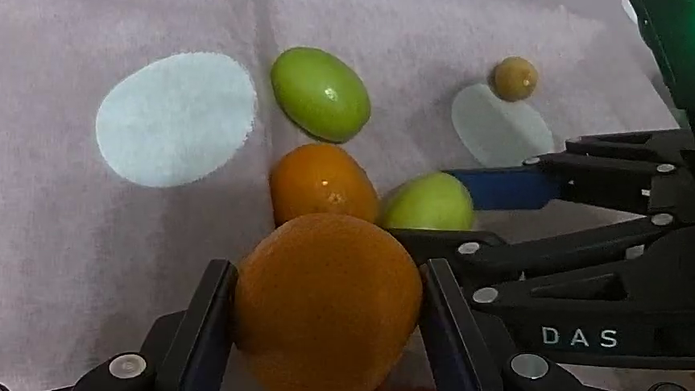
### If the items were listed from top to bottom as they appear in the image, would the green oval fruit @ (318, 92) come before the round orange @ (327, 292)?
yes

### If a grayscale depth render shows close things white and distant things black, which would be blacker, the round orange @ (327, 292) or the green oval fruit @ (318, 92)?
the green oval fruit

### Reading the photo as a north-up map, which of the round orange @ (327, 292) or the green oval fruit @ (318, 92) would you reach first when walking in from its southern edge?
the round orange

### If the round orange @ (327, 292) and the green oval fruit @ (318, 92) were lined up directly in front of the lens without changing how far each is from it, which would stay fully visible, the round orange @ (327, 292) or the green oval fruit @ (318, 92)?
the round orange

